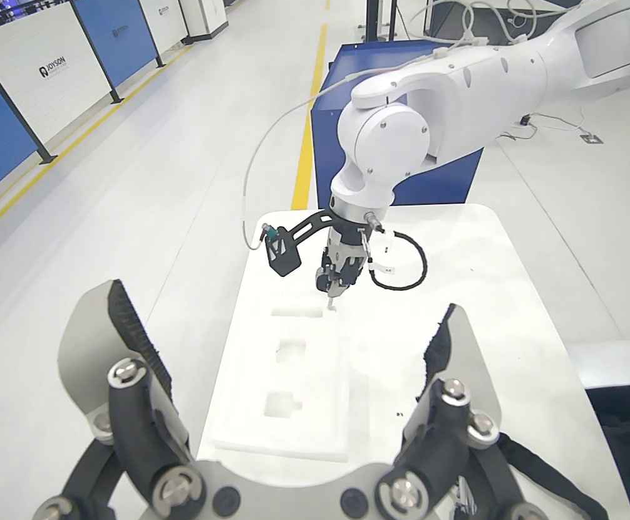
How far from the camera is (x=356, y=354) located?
0.522 m

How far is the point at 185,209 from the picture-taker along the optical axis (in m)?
1.949

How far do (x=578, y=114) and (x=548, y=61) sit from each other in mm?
3033

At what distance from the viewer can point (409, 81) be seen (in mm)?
305

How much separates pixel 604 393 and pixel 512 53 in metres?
0.812

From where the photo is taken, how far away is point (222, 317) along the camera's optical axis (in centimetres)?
134.4

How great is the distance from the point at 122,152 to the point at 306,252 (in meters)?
2.772

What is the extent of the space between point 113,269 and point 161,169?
1.071 meters

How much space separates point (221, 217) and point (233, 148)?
89.5 centimetres

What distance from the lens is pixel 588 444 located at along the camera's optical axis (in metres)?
0.394

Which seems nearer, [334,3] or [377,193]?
[377,193]

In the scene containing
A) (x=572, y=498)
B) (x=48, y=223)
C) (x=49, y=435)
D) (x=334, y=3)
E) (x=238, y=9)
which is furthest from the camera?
(x=238, y=9)

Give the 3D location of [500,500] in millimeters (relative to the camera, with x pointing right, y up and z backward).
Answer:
(44, -56, -65)

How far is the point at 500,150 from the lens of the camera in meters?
2.195

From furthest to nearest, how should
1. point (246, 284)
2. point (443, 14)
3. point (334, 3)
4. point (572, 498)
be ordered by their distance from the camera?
point (334, 3), point (443, 14), point (246, 284), point (572, 498)

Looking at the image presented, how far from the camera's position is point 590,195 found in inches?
71.00

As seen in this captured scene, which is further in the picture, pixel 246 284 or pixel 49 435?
pixel 49 435

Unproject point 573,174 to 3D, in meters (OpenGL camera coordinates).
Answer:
(1.609, 0.533, -1.941)

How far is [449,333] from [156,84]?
498.2cm

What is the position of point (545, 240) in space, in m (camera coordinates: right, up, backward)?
(1.171, 0.097, -1.574)

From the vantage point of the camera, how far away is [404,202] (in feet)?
2.832

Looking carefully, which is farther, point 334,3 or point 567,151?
point 334,3

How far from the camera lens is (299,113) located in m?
2.847
